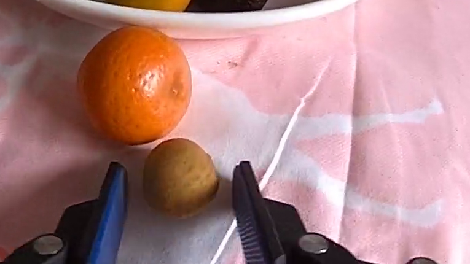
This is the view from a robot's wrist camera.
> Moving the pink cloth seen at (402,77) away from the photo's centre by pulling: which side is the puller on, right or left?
right
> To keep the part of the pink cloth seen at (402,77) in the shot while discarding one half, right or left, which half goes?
left
